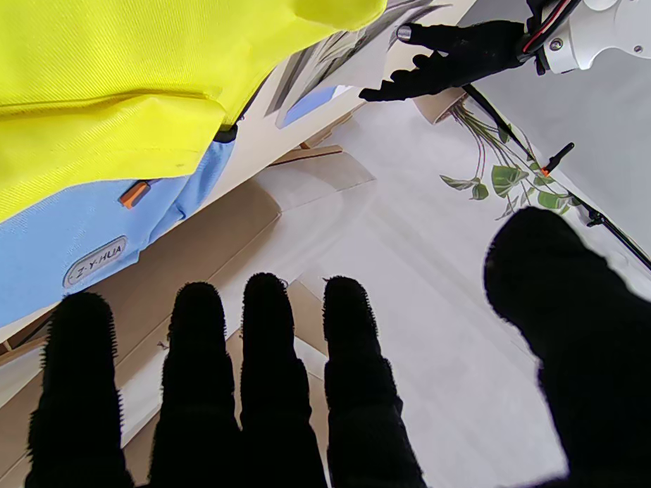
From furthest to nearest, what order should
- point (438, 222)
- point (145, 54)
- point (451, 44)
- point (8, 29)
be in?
point (438, 222) > point (451, 44) > point (145, 54) > point (8, 29)

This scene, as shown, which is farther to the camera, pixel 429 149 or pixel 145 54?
pixel 429 149

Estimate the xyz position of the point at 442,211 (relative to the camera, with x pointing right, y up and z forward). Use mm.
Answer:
(251, 70, 843)

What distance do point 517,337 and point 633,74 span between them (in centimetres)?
62.8

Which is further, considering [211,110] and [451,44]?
[451,44]

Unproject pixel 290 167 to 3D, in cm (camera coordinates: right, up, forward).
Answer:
(-6.6, 14.2, 71.7)

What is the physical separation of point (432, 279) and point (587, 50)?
42.3 centimetres

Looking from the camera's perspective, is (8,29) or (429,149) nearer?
(8,29)

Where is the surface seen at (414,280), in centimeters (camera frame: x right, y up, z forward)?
(15.8, -6.6, 69.9)

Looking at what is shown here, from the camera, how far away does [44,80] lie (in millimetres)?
139

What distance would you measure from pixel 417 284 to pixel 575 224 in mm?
545

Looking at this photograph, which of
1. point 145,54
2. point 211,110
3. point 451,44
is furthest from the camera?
point 451,44

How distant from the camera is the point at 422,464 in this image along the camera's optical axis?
1.769 feet

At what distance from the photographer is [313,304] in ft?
1.92

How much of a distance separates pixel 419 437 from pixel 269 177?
476 millimetres

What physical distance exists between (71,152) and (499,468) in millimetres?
671

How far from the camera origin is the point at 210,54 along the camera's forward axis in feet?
0.68

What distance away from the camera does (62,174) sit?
7.05 inches

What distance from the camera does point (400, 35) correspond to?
0.47 metres

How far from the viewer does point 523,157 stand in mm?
1027

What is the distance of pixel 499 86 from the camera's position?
3.338 feet

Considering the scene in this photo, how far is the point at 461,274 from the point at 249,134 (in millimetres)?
518

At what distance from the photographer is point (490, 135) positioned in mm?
1023
